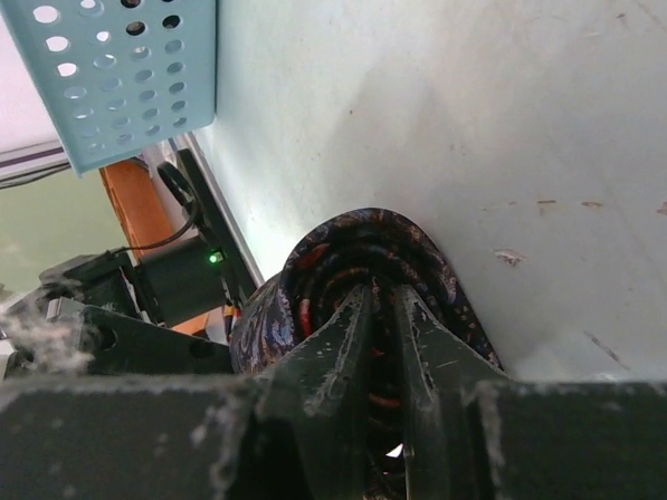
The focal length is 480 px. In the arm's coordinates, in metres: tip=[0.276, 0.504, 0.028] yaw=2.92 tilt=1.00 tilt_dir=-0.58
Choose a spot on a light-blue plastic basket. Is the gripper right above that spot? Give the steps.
Light-blue plastic basket: pixel (112, 22)
Spot straight below the gripper: (381, 290)
Offset right in the image ~ -0.144 m
Offset up in the image ~ 0.063 m
Image right, in the arm's axes = (cos(yaw), sin(yaw)) = (cos(2.92), sin(2.92)) = (-0.976, 0.220)
Image up, in the arm's axes = (-sin(yaw), cos(yaw)) = (-0.220, -0.976)
Move = offset right * image right + offset up * image up = -0.144 * (-0.976, 0.220) + 0.063 * (-0.220, -0.976) = (0.127, -0.093) m
Target = tip + move = (0.276, 0.504) + (0.127, -0.093) = (0.403, 0.411) m
Length of the move = sqrt(0.127**2 + (-0.093)**2) = 0.157 m
Lined up (within 0.02 m)? 0.157 >= 0.02, so no
